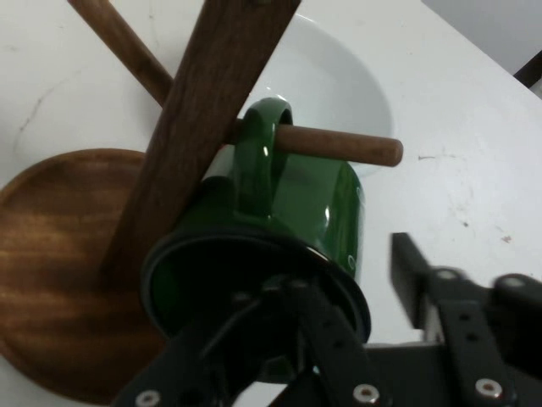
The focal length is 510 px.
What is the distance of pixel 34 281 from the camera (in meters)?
0.23

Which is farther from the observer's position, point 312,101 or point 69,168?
point 312,101

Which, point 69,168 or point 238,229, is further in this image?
point 69,168

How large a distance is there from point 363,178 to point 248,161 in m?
0.26

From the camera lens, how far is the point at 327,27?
1.642 ft

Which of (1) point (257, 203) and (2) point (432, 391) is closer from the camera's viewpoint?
(2) point (432, 391)

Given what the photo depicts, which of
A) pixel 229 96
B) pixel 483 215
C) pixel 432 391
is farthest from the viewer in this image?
pixel 483 215

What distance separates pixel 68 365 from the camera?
225 mm

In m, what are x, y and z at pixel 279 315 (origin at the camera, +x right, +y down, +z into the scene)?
(0.002, 0.031, 0.144)

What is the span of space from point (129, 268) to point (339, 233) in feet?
0.33

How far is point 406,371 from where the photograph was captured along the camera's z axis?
0.353 ft

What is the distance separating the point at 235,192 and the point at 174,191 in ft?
0.08

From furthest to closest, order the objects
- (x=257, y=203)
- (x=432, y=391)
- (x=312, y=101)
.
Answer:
(x=312, y=101)
(x=257, y=203)
(x=432, y=391)

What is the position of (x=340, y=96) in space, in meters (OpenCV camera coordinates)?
(0.051, -0.079, 0.380)

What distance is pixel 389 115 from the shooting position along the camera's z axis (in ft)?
1.17

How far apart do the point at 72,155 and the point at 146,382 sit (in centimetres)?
17.8

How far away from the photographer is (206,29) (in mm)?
130

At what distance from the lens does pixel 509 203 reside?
0.49 m

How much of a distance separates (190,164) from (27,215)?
4.38 inches

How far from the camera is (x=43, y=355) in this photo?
0.733 ft

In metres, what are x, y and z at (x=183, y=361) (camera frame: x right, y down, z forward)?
(-0.020, 0.036, 0.115)

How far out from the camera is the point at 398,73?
0.52 m

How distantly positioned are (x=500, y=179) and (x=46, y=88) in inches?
16.16
